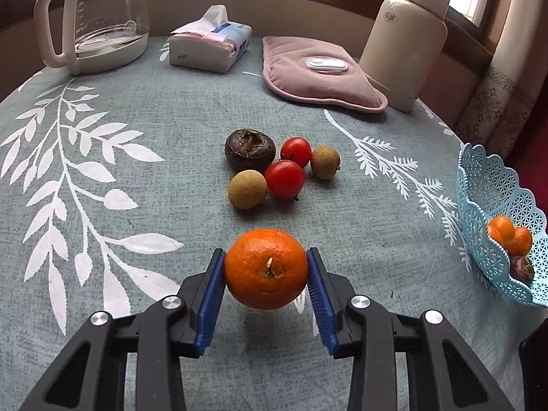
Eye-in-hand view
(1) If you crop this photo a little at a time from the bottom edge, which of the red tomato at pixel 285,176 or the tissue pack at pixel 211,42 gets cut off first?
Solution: the red tomato
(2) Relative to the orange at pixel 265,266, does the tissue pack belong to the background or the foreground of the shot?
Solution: the background
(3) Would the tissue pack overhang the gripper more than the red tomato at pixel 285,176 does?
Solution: yes
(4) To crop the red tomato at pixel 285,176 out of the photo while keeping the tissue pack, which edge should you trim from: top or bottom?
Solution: bottom
